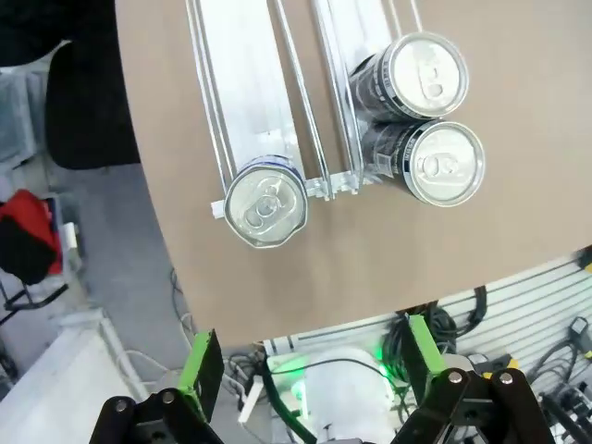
- From the camera, how far is point 68,308?
[A] 1334 mm [B] 840 mm [C] 2118 mm
- A
- From the camera, how far is point 93,26?
[A] 639 mm [B] 180 mm [C] 419 mm [D] 275 mm
- A
- From the camera, how far is point 373,240?
[A] 362 mm [B] 618 mm [C] 124 mm [D] 212 mm
- A
- From the camera, how far is point 104,242?
[A] 5327 mm [B] 1251 mm [C] 10990 mm [D] 2582 mm
- B
- From the camera, how far is point 291,189?
[A] 197 mm [B] 97 mm [C] 399 mm
- A
